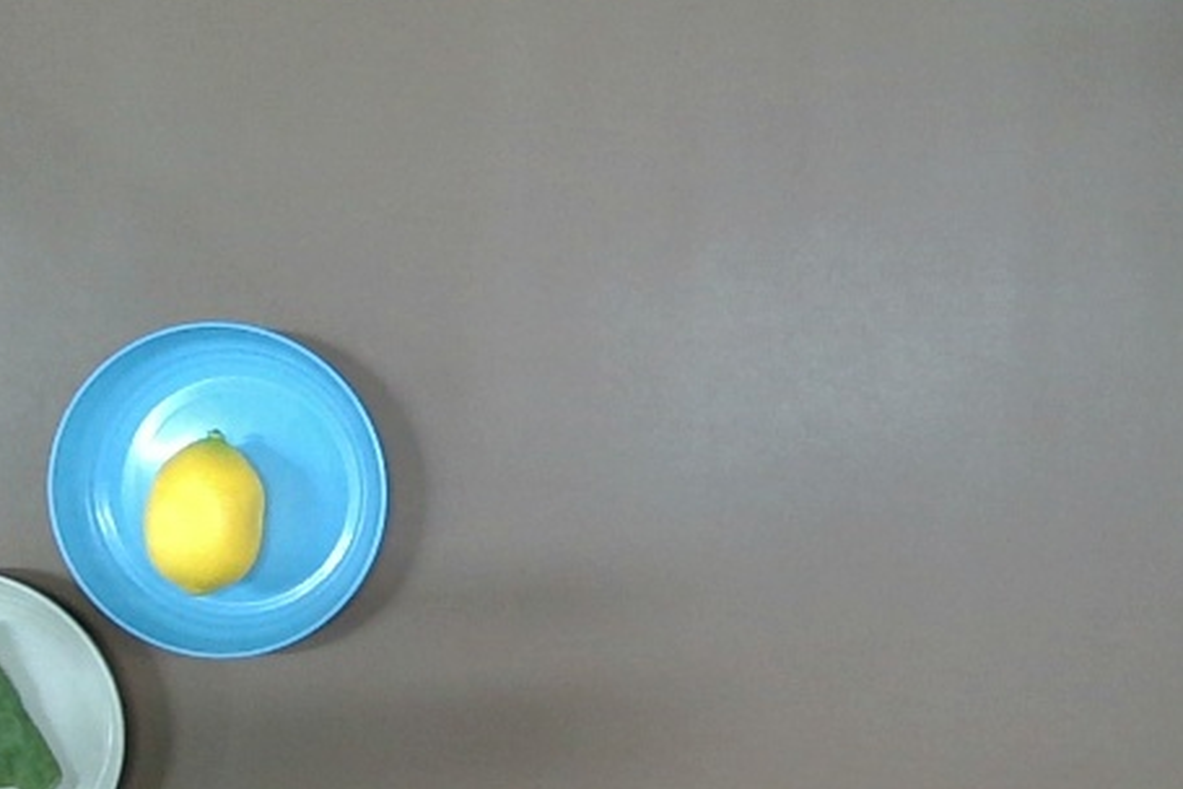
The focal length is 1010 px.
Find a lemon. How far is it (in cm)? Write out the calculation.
Position in the image: (203, 512)
Opposite edges: (203, 439), (203, 593)
Apparent span = 593 − 439 = 154 px
Physical span ≈ 8.6 cm
Distance = focal length × physical span / apparent span = 1010 × 8.6 / 154 = 56.4 cm
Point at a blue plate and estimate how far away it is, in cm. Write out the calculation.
Position in the image: (188, 382)
Opposite edges: (50, 489), (385, 489)
Apparent span = 385 − 50 = 335 px
Physical span ≈ 19.5 cm
Distance = focal length × physical span / apparent span = 1010 × 19.5 / 335 = 58.8 cm
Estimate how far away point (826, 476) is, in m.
0.62
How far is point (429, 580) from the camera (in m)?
0.62
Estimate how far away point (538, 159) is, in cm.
60.8
